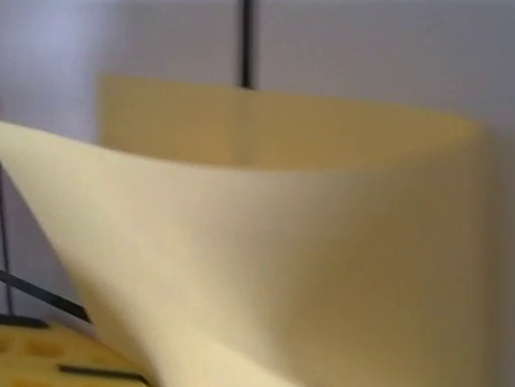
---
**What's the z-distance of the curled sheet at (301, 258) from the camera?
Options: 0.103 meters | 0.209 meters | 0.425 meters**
0.103 meters

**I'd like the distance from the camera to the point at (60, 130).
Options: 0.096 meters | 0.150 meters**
0.150 meters

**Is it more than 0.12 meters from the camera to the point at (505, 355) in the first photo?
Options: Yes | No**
No

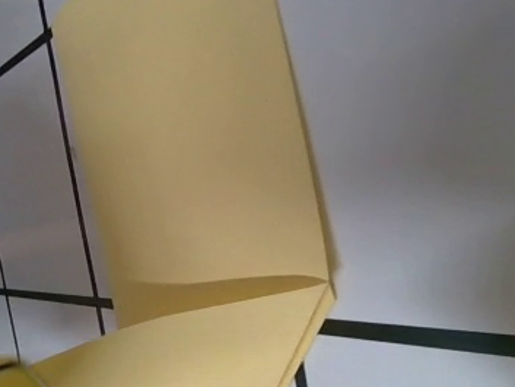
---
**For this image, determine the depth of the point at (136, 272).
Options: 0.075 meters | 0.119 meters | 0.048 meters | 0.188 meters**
0.188 meters

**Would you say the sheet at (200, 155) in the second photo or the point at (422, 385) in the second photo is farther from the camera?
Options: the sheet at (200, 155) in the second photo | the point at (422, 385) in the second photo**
the sheet at (200, 155) in the second photo

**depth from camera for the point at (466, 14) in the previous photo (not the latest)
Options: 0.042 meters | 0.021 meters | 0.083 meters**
0.083 meters

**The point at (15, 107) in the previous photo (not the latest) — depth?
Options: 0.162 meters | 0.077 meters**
0.162 meters

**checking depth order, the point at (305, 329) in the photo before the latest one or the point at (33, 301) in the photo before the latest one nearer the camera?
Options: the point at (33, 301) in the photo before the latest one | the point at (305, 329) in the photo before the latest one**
the point at (305, 329) in the photo before the latest one

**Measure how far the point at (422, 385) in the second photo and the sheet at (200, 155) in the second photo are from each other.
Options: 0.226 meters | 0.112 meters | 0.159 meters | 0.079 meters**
0.079 meters

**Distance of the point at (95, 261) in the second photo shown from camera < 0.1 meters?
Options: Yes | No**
No

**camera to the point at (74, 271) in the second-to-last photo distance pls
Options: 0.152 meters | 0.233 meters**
0.152 meters

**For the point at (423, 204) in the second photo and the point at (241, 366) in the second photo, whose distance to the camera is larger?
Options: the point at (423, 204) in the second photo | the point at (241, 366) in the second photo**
the point at (241, 366) in the second photo

